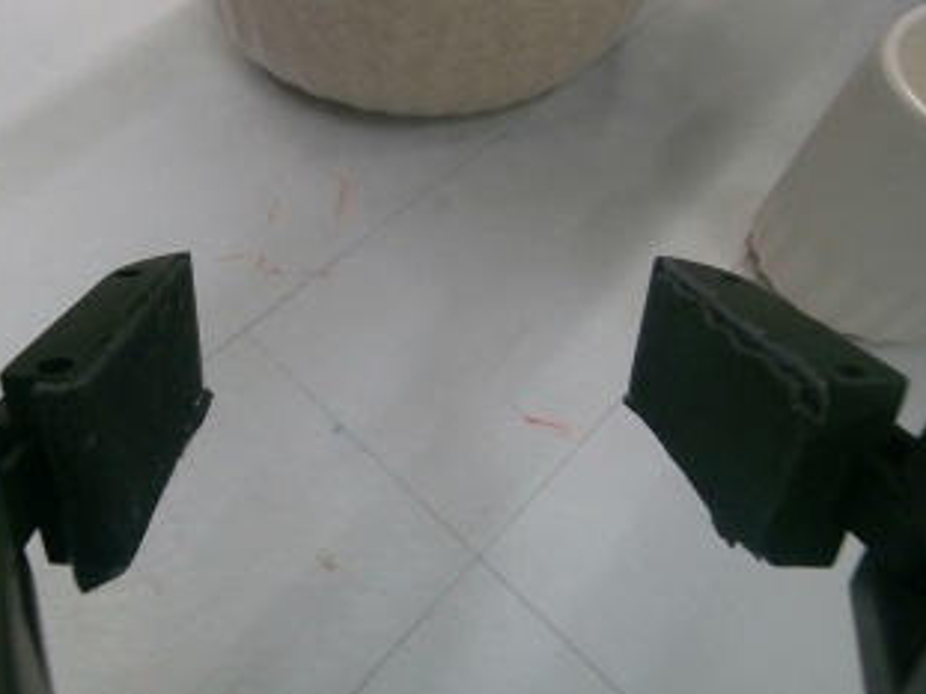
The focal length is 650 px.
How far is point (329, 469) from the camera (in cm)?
17.1
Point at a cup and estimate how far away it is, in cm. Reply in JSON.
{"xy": [900, 180], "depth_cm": 14.9}
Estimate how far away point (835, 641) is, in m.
0.150
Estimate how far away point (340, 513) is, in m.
0.165
